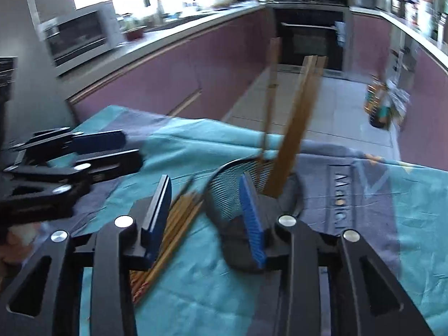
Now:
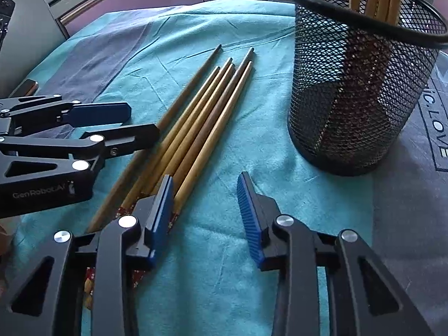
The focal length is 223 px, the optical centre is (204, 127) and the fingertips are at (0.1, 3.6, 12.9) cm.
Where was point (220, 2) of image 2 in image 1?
[198, 125]
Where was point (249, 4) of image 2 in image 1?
[218, 131]
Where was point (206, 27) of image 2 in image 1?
[184, 153]
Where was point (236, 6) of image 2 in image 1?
[208, 132]
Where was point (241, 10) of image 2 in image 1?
[211, 138]
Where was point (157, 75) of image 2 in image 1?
[145, 192]
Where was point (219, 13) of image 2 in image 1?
[195, 139]
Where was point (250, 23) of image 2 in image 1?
[213, 154]
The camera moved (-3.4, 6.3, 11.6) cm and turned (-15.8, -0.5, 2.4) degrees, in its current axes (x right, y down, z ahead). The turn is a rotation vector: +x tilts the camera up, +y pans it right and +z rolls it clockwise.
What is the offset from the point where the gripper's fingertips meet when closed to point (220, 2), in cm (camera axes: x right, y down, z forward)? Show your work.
In image 1: (198, 125)
Lens distortion: too large to triangulate
Estimated depth ≈ 28.3 cm
Right of the camera ≈ 2.3 cm
Down from the camera ≈ -17.9 cm
From the fingertips = (right, down, depth) − fingertips = (2.3, -17.9, 28.3) − (0.1, 3.6, 12.9) = (2.2, -21.5, 15.4) cm
If I closed now, would that point be between the fingertips? no
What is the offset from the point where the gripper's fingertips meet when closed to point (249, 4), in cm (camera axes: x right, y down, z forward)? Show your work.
In image 1: (218, 131)
Lens distortion: too large to triangulate
Estimated depth ≈ 26.3 cm
Right of the camera ≈ 6.1 cm
Down from the camera ≈ -16.6 cm
From the fingertips = (right, down, depth) − fingertips = (6.1, -16.6, 26.3) − (0.1, 3.6, 12.9) = (6.0, -20.2, 13.4) cm
If I closed now, would that point be between the fingertips? no
